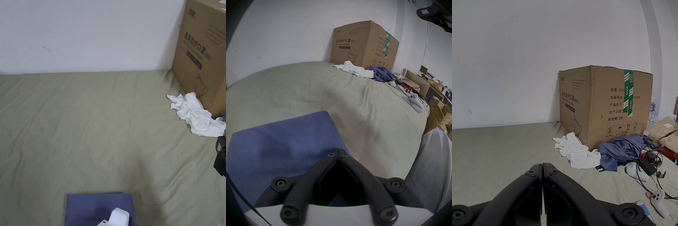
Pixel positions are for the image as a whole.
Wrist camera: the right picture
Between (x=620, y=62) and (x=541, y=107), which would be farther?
(x=620, y=62)

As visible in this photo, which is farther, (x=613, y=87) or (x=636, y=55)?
(x=636, y=55)

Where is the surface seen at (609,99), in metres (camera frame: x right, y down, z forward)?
(0.242, -0.069, 0.637)

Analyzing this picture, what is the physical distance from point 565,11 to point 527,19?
1.317 feet

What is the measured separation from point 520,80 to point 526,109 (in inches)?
11.14

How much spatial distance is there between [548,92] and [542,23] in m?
0.694

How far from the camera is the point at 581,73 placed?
0.672m

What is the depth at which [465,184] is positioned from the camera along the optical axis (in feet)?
1.172

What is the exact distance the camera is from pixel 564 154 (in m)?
0.668

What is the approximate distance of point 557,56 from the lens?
1.080 m

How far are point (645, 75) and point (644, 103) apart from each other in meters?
0.188

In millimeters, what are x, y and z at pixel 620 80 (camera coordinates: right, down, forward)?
(312, -178, 627)

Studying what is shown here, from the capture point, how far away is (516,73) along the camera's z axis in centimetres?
100.7

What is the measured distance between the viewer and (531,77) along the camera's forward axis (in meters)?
1.061

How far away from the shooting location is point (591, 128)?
658 millimetres

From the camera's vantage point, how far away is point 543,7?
0.893 m

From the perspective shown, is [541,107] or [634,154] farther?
[541,107]

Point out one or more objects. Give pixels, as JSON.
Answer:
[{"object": "white controller", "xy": [659, 202]}]
